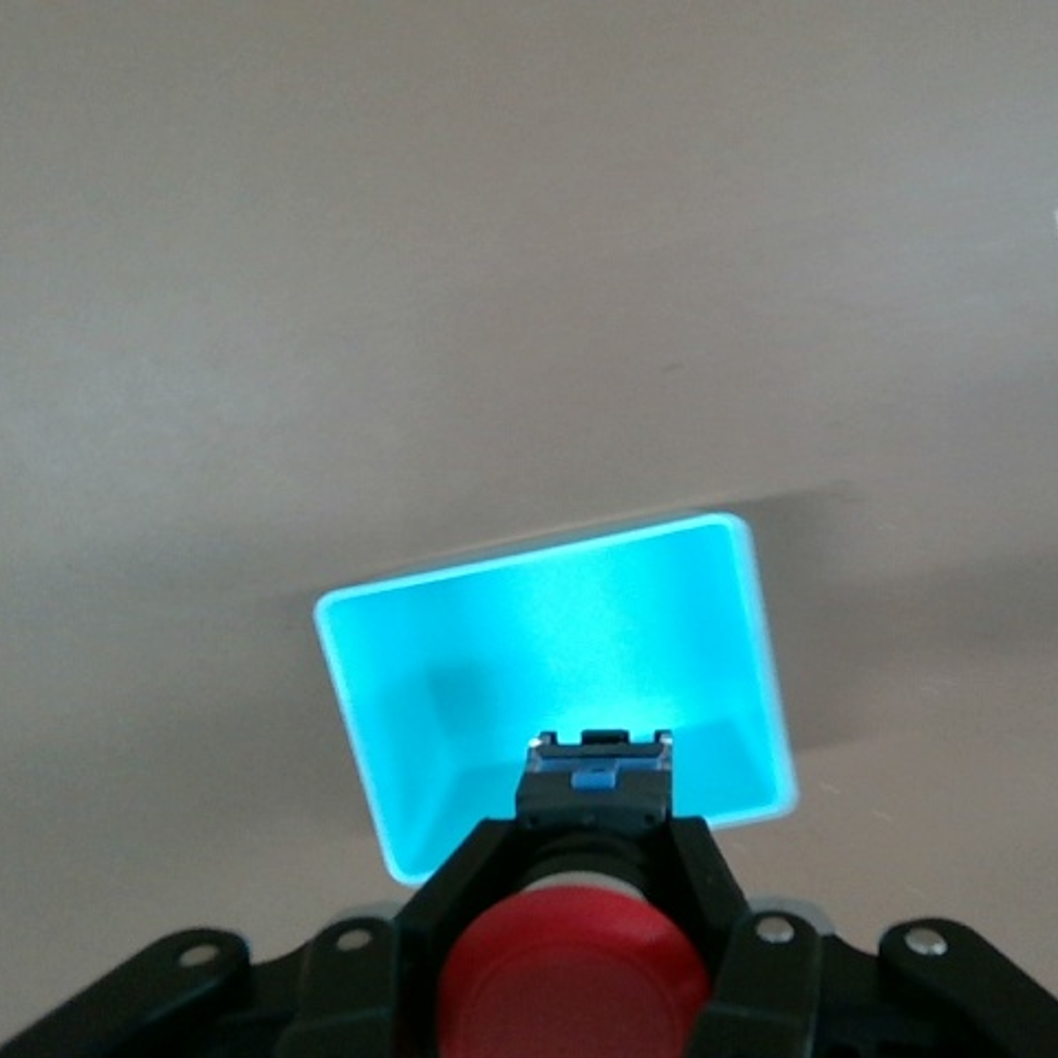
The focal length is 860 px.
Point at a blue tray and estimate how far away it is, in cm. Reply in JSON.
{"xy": [556, 673], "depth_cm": 35.3}
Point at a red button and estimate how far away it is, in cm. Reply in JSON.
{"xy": [574, 981], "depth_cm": 11.1}
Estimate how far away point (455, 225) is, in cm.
32.4
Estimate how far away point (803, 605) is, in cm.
35.2
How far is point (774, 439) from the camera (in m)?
0.341
